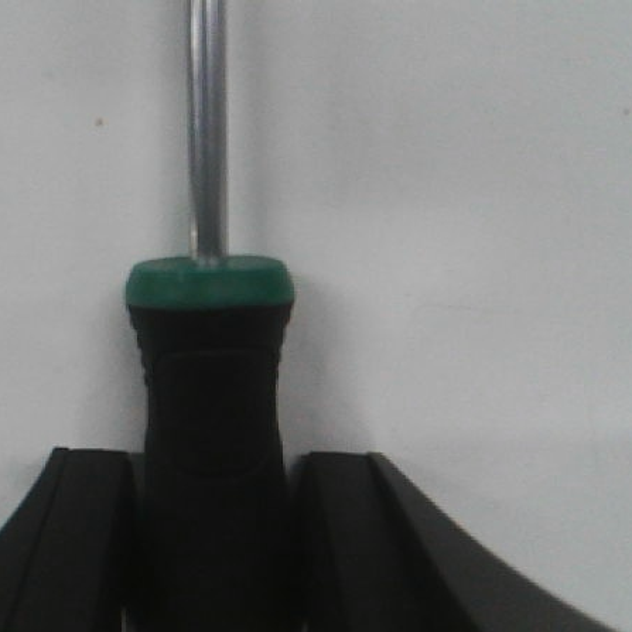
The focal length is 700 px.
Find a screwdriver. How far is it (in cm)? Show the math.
Location: (211, 310)
Edge pixels: (137, 339), (282, 339)
Apparent size = 282 − 137 = 145 px
Real size ≈ 2.1 cm
Distance = focal length × real size / apparent size = 700 × 2.1 / 145 = 10.1 cm
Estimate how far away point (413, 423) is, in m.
0.124
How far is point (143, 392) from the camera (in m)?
0.123
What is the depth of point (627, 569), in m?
0.127
